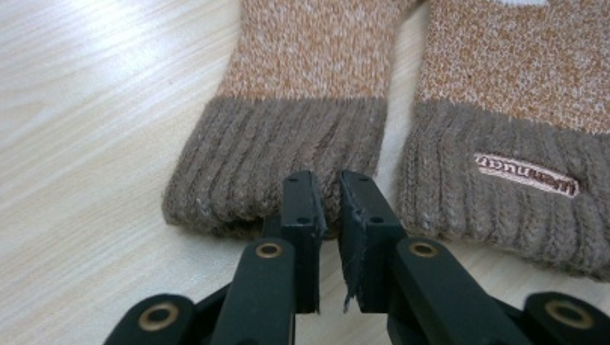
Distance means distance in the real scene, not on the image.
<question>How far off is point (x=570, y=82) from point (x=17, y=222)? Tell me briefly.</question>
<answer>approx 26.2 cm</answer>
<question>How far off is point (x=219, y=264) from point (x=61, y=24)? Tell me briefly.</question>
<answer>approx 18.6 cm</answer>
<question>How far off is point (x=127, y=246) from point (x=490, y=167)? Tell me briefly.</question>
<answer>approx 15.1 cm</answer>
<question>What's the camera's distance to point (x=17, y=222)? Answer in a sentence.</question>
<answer>It's roughly 14.0 cm from the lens.</answer>
<question>Point (x=219, y=264) and point (x=570, y=82): which one is nearer to the camera? Answer in a sentence.</question>
<answer>Pretty sure it's point (x=219, y=264).</answer>
